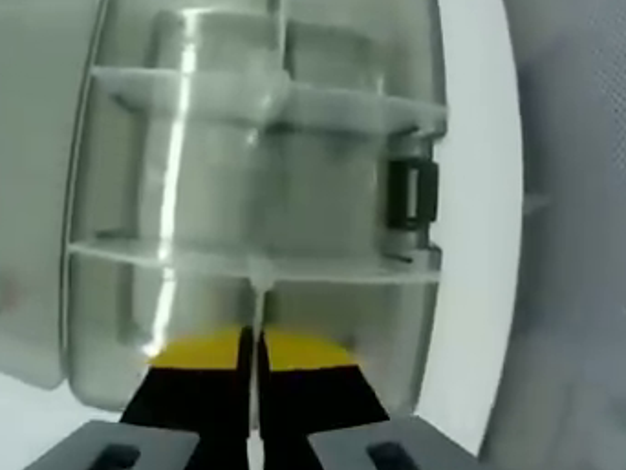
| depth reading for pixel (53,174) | 5 in |
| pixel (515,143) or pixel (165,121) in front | pixel (165,121) |
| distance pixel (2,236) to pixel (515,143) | 10 in |
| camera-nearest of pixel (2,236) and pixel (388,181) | pixel (2,236) |
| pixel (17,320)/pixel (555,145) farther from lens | pixel (555,145) |
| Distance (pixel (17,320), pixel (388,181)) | 6 in |
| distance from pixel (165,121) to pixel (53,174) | 2 in |
